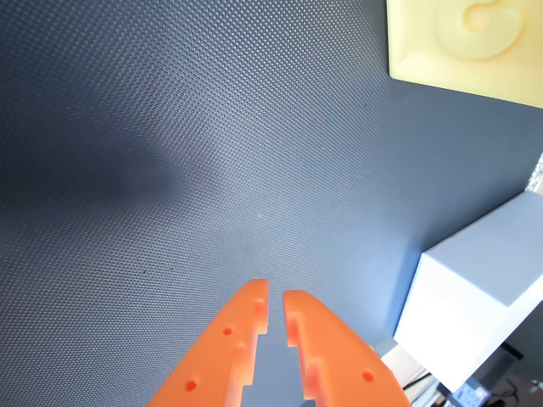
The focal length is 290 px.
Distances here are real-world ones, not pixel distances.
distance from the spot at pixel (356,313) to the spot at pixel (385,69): 27.5 cm.
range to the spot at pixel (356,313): 36.0 cm.
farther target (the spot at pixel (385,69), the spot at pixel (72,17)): The spot at pixel (385,69).
